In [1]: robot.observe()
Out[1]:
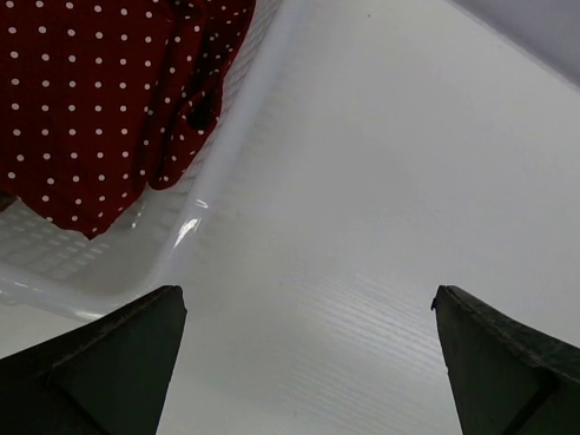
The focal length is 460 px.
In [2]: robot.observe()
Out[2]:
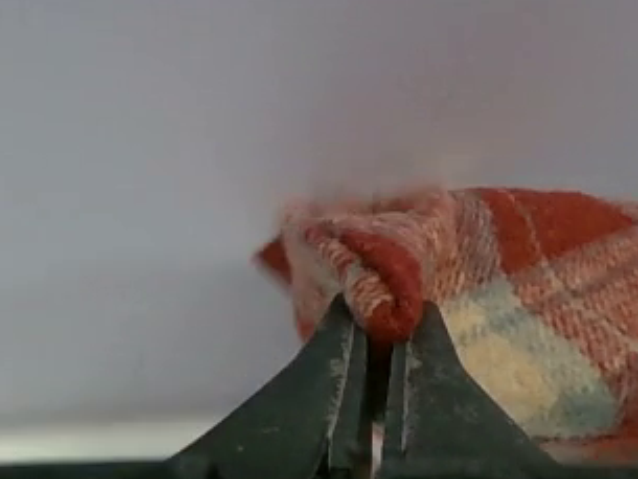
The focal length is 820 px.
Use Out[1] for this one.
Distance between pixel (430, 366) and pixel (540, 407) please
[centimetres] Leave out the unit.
31.3
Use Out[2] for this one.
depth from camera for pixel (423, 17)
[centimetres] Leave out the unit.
43.0
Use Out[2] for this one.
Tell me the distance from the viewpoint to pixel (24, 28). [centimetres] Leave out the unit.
37.9
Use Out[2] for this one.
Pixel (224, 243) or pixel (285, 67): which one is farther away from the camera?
pixel (224, 243)
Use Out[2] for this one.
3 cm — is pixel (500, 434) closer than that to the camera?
No
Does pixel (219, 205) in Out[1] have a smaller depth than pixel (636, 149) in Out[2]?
Yes
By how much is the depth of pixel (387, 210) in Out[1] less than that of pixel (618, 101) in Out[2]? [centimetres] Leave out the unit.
15.0
